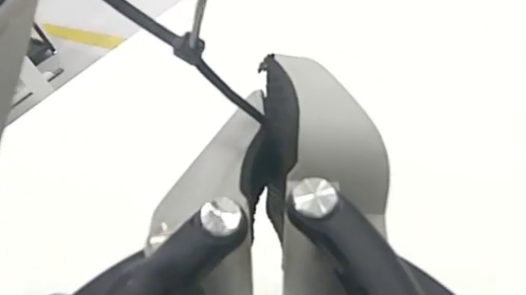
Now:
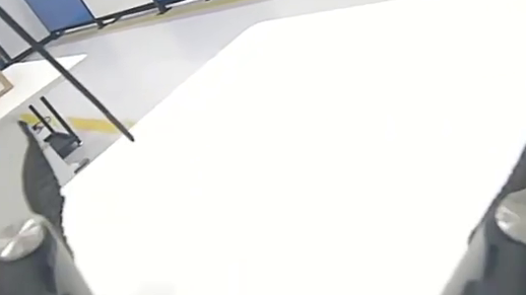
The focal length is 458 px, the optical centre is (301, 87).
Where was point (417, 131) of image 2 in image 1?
[454, 84]
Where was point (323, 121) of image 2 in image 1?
[343, 59]
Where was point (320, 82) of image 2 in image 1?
[339, 15]
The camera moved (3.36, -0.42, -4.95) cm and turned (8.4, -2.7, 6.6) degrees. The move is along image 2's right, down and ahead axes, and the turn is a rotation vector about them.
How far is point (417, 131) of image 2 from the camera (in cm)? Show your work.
Same point in image 1: (454, 84)
Lens distortion: small
Without the rotation = (454, 84) rotated by (-8.4, 2.7, -6.6) degrees = (482, 133)
Disparity in x = 482 - 417 = 65 px
Pixels from centre = 482 - 301 = 181 px
Depth = (focal length · move right - pixels from centre · move ahead) / disparity = (458 · 3.36 - 181 · (-4.95)) / 65 = (1538.88 - (-895.95)) / 65 = 2434.83 / 65 = 37.5 cm
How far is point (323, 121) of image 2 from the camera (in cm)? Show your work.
Same point in image 1: (343, 59)
Lens distortion: small
Without the rotation = (343, 59) rotated by (-8.4, 2.7, -6.6) degrees = (365, 120)
Disparity in x = 365 - 323 = 42 px
Pixels from centre = 365 - 301 = 64 px
Depth = (focal length · move right - pixels from centre · move ahead) / disparity = (458 · 3.36 - 64 · (-4.95)) / 42 = (1538.88 - (-316.8)) / 42 = 1855.68 / 42 = 44.2 cm
